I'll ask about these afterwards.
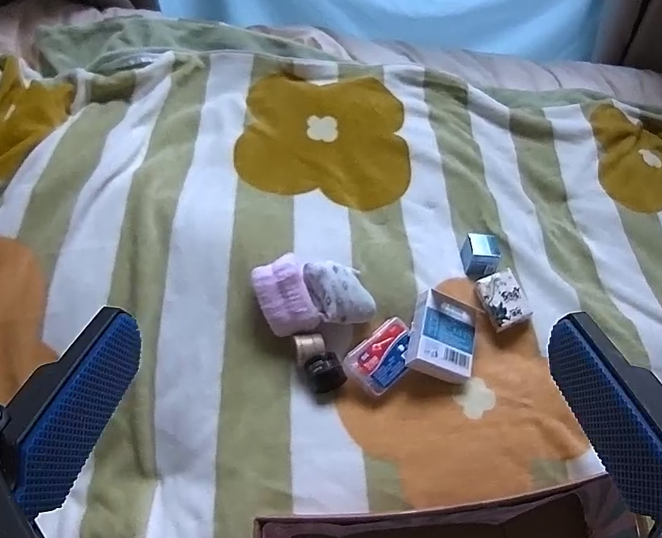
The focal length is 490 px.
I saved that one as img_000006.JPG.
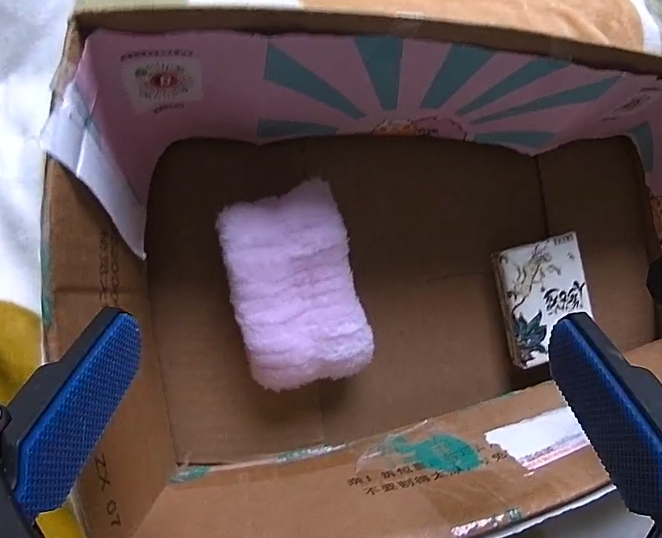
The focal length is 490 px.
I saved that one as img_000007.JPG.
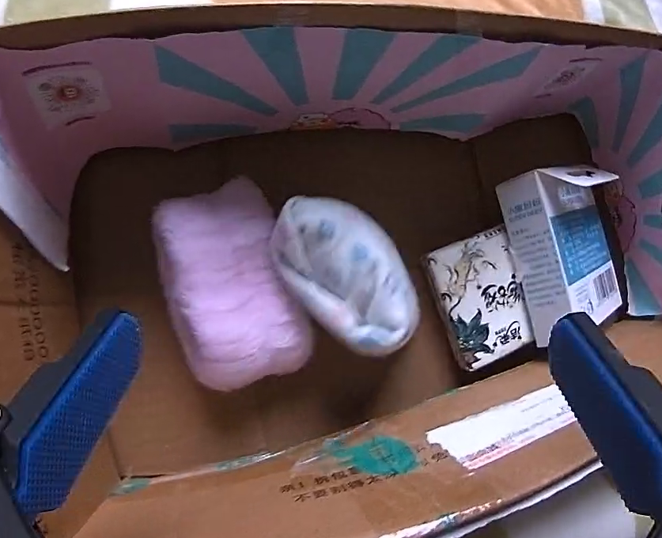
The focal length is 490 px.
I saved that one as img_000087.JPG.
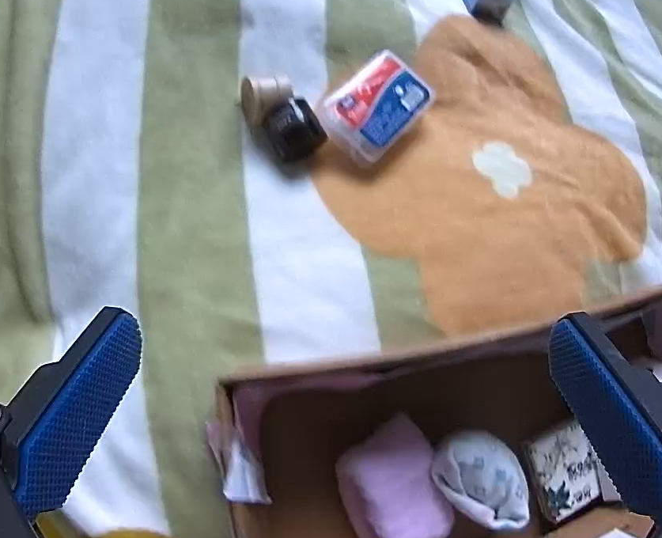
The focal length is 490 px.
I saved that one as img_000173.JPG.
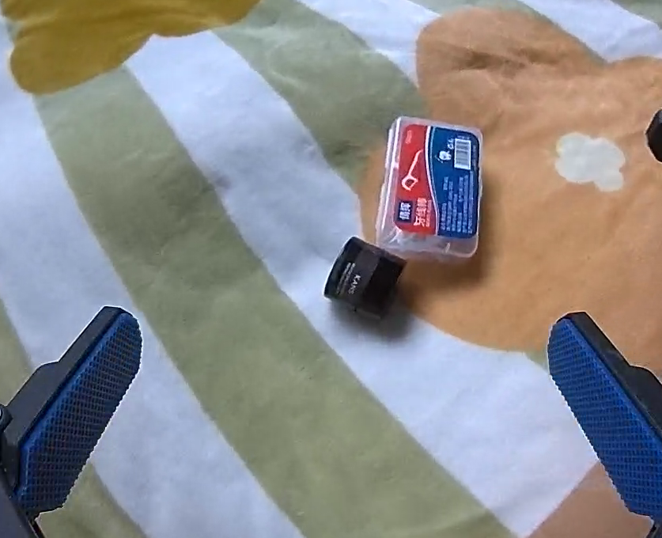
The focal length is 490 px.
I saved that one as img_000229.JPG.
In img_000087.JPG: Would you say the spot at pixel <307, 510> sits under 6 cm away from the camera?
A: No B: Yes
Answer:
A: No
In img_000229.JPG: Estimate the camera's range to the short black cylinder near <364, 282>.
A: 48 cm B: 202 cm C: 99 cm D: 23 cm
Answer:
D: 23 cm
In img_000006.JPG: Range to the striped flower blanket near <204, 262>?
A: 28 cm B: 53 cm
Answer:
B: 53 cm
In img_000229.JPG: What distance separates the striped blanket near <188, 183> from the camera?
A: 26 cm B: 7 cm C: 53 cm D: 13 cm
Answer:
A: 26 cm
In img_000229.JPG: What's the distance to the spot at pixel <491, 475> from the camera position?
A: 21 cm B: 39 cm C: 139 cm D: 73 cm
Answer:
A: 21 cm
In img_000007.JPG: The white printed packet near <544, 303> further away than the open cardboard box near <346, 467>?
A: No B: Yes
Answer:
B: Yes
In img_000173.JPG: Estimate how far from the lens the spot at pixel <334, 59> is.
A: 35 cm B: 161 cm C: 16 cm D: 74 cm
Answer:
A: 35 cm
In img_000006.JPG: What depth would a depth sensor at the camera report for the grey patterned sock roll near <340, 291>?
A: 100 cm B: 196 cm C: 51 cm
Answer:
C: 51 cm
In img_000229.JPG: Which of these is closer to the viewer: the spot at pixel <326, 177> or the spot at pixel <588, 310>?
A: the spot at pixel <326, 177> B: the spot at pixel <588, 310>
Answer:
B: the spot at pixel <588, 310>
